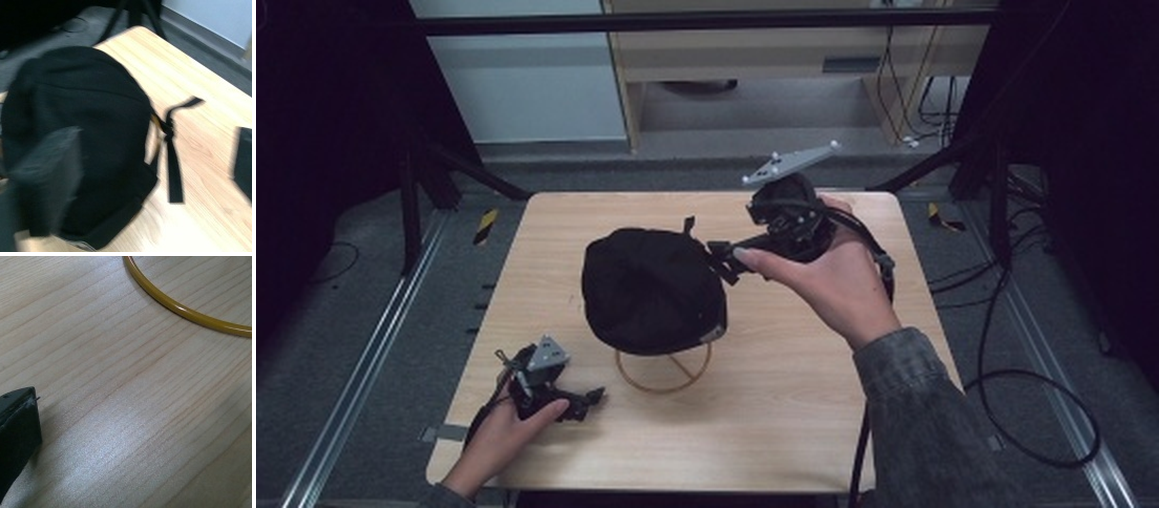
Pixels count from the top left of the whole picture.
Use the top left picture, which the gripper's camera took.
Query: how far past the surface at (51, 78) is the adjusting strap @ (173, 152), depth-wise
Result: 54mm
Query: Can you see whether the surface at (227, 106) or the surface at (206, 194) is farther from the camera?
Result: the surface at (227, 106)
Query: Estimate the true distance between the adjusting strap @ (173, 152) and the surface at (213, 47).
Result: 1546mm
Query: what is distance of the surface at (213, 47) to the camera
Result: 1560mm
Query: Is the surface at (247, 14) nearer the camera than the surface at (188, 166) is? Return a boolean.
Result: false
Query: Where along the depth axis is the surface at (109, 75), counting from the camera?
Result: 200mm
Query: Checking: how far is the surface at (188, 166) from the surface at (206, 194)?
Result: 58mm
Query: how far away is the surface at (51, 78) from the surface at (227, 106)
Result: 416mm
